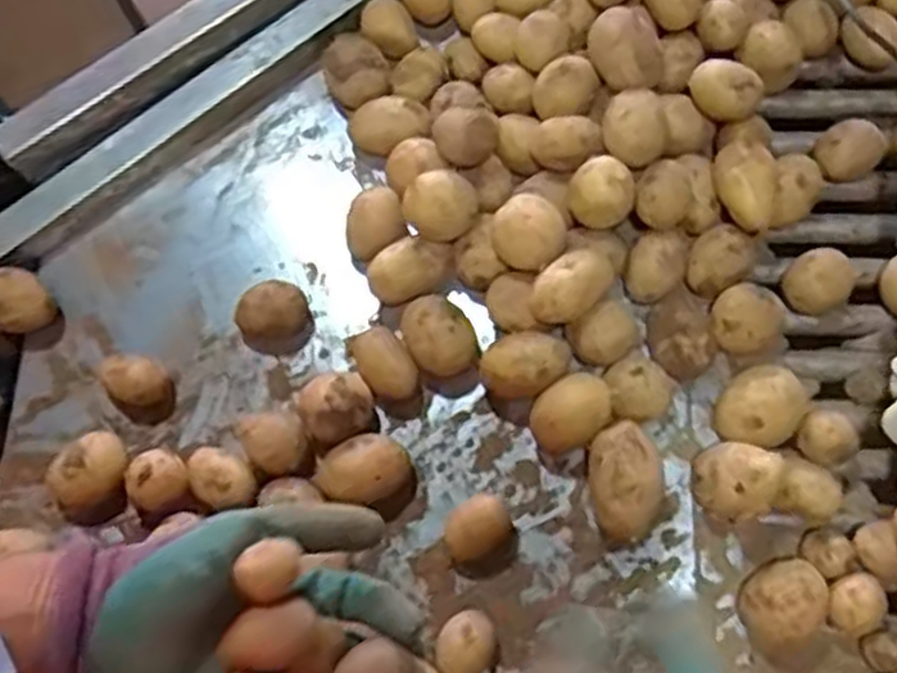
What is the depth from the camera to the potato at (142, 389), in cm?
54.0
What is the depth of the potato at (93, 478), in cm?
52.5
